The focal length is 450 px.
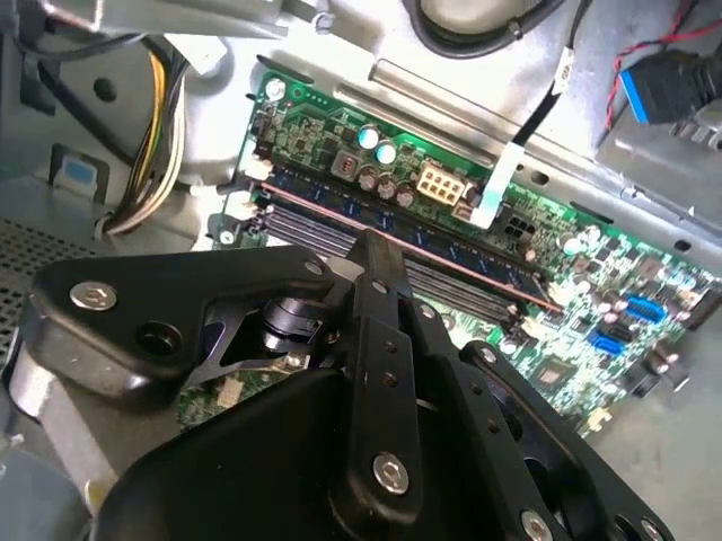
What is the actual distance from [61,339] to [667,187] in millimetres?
183

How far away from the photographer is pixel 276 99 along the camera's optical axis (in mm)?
187

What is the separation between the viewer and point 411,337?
0.113 meters

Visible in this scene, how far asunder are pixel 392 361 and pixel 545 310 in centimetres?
15.0

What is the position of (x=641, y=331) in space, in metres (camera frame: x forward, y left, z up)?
(0.237, -0.151, -0.033)

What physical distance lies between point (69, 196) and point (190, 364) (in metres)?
0.193

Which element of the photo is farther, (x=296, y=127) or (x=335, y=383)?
(x=296, y=127)

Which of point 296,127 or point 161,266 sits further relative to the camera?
point 296,127

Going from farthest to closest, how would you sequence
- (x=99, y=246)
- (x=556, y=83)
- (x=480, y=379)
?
(x=99, y=246) → (x=556, y=83) → (x=480, y=379)

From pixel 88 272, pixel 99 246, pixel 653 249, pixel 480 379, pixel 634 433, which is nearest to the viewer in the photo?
pixel 88 272

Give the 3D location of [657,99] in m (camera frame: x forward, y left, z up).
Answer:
(0.154, -0.104, 0.059)

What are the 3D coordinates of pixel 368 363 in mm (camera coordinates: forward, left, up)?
(84, -2, -18)

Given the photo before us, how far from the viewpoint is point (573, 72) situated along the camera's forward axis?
0.194 meters

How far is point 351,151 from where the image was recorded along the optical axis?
19.5 cm

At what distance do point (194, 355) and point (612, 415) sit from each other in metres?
0.269

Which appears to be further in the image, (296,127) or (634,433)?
(634,433)

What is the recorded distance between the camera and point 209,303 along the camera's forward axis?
82mm

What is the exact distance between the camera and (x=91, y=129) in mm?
202

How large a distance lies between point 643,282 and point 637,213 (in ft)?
0.115

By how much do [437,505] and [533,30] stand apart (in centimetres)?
18.9

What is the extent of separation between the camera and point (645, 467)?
23.1cm

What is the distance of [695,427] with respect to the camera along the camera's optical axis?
215 mm

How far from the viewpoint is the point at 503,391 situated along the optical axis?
106 millimetres
